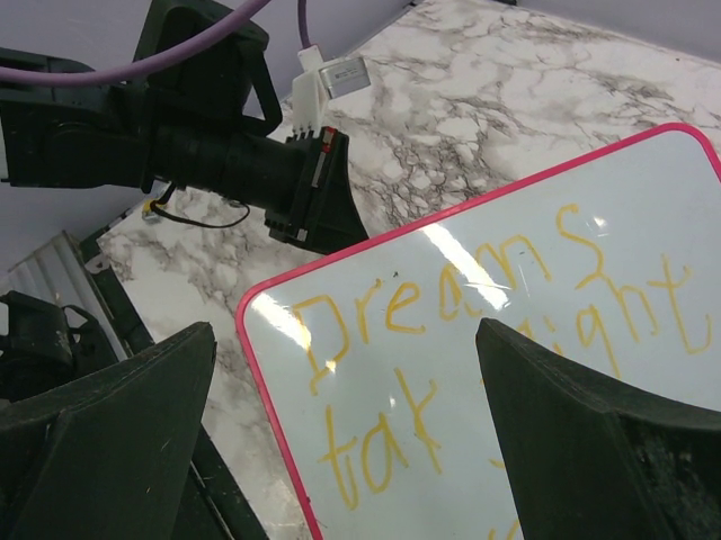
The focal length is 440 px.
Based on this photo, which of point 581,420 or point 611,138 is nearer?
point 581,420

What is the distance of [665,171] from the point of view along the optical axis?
0.30 metres

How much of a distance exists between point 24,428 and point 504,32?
74.6 centimetres

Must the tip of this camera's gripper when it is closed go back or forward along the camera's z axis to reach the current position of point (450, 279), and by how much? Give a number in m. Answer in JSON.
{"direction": "forward", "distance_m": 0.147}

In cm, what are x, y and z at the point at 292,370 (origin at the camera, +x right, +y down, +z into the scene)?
(-4.7, 6.5, 29.1)

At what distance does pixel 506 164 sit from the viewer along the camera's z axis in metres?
0.52

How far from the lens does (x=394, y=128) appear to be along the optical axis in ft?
1.96

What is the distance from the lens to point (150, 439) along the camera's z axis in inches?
3.98

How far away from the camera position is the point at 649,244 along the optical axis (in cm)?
29.5

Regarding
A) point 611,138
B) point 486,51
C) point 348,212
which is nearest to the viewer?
point 348,212

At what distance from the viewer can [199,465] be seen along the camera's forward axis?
16.61 inches

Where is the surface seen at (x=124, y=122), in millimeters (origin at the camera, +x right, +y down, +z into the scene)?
(-145, -92, 266)

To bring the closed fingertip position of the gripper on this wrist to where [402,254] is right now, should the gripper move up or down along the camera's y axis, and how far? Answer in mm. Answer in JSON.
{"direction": "up", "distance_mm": 31}

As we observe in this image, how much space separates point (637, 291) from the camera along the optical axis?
0.29 m

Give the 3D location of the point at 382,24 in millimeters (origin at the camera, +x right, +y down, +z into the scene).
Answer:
(33, -433, 764)

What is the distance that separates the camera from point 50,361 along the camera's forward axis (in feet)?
1.24

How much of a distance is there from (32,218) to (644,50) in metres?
0.85

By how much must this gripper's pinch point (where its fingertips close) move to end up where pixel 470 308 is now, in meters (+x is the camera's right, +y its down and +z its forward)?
(0.077, 0.004, 0.144)

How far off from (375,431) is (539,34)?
615 millimetres

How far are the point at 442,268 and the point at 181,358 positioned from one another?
20.6 centimetres

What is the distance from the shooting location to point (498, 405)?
125mm

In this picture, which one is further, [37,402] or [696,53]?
[696,53]

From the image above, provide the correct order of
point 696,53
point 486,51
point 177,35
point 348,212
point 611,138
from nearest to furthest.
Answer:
point 177,35
point 348,212
point 611,138
point 696,53
point 486,51

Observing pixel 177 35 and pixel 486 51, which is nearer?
pixel 177 35

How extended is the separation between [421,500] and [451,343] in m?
0.10

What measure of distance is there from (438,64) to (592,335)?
19.68 inches

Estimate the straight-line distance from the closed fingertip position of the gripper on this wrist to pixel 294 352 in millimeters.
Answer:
152
